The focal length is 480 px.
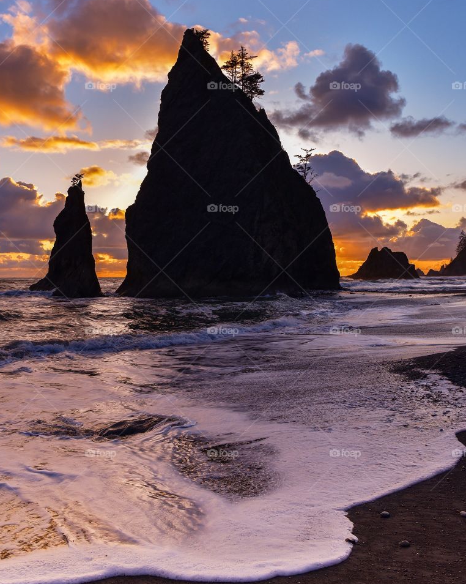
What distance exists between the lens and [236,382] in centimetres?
993

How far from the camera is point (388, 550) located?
11.4ft

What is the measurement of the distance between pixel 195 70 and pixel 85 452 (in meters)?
49.4

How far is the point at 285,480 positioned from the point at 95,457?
7.48 ft

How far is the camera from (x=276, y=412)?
7453mm

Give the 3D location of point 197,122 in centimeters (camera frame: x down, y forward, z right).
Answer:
(-1747, 4833, -364)

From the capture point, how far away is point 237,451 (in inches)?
230

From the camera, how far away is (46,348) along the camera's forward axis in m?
14.6

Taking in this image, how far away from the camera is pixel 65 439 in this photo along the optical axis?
6.29m

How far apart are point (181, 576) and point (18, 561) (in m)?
1.15

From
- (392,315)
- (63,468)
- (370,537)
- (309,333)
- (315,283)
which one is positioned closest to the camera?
(370,537)

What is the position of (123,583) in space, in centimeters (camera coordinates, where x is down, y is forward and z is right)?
(182, 304, -69)

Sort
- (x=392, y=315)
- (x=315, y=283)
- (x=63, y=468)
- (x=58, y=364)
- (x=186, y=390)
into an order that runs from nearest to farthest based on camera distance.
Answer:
(x=63, y=468)
(x=186, y=390)
(x=58, y=364)
(x=392, y=315)
(x=315, y=283)

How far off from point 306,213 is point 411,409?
53.9 meters

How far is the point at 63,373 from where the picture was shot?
1123 centimetres

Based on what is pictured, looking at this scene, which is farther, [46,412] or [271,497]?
[46,412]

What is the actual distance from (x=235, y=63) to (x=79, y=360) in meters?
58.4

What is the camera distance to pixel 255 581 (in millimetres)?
3067

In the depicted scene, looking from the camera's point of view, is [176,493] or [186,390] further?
[186,390]

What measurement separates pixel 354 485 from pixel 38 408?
5.40 metres

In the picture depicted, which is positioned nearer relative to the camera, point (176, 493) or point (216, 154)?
point (176, 493)

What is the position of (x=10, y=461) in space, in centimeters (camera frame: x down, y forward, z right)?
(193, 543, -255)

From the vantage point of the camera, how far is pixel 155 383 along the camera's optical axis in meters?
10.0
